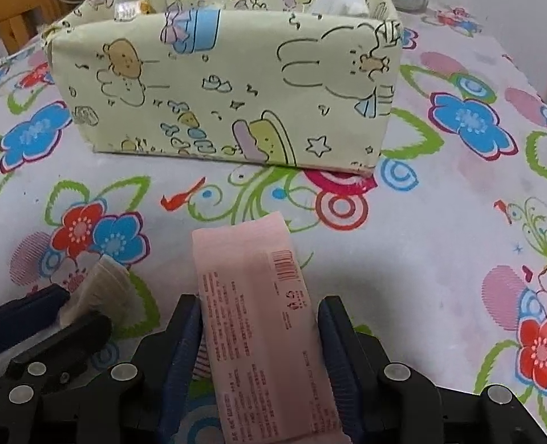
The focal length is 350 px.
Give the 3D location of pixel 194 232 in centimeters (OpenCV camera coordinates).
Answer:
(-3.2, 0.4, 14.2)

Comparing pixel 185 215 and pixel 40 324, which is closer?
pixel 40 324

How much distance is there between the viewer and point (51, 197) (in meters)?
0.203

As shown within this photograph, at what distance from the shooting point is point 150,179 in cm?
20.8

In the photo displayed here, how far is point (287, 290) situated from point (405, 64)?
27.3cm

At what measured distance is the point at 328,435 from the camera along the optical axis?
0.096m

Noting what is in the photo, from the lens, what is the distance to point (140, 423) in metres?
0.063

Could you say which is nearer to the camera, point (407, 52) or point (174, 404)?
point (174, 404)

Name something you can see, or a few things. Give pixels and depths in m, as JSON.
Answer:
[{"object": "flat pink packet", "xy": [262, 328], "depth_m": 0.112}]

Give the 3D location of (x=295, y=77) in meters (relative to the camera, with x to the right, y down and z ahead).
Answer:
(0.011, -0.067, 0.154)

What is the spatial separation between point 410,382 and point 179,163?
18.5 centimetres

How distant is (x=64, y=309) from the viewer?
13.3 cm

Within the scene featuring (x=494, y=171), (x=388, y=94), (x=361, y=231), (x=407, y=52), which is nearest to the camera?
(x=388, y=94)

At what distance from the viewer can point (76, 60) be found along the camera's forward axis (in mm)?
153

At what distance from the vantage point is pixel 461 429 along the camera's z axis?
6.4cm

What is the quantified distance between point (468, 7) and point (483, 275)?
566 mm

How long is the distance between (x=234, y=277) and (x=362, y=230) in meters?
0.086

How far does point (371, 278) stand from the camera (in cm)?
16.5
